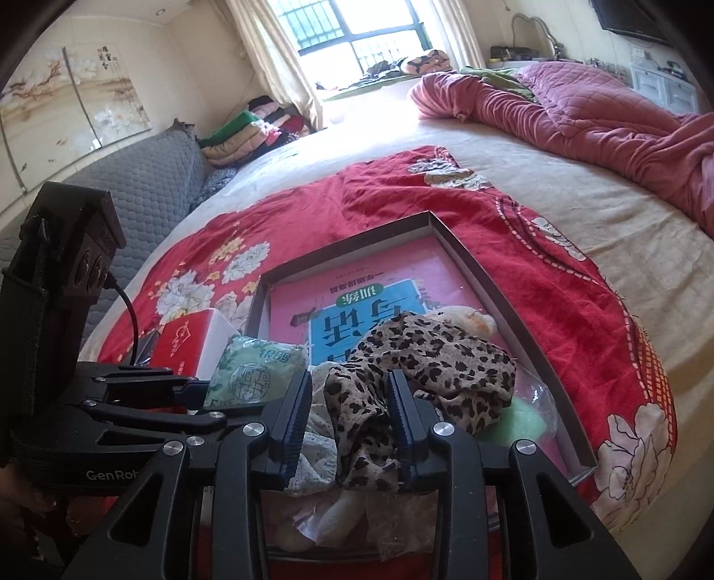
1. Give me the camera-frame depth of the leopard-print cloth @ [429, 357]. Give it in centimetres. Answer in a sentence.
The camera is separated from the leopard-print cloth @ [429, 357] by 13 centimetres.
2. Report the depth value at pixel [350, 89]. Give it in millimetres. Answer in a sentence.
Pixel [350, 89] sits 2167 millimetres from the camera.
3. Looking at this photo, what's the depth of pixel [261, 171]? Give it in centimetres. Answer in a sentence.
The z-distance from the camera to pixel [261, 171] is 114 centimetres.
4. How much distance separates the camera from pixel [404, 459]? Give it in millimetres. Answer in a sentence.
Pixel [404, 459] has a depth from the camera of 72 millimetres.
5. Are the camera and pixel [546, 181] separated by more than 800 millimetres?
No
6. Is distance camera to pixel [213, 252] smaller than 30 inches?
Yes
